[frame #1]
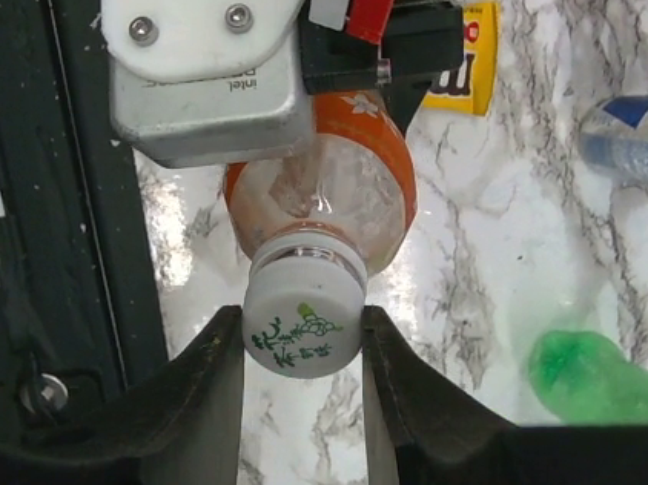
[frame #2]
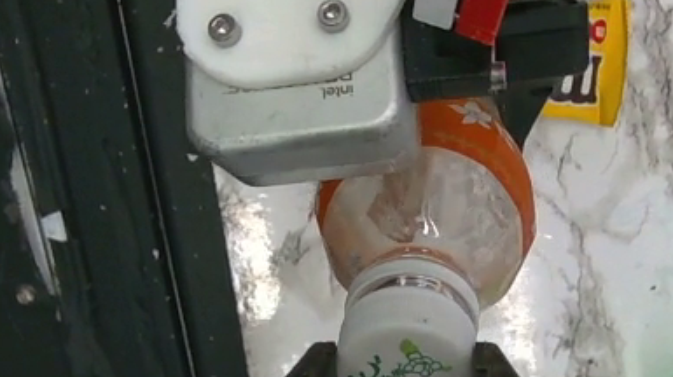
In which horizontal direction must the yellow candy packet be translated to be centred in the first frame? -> Left.
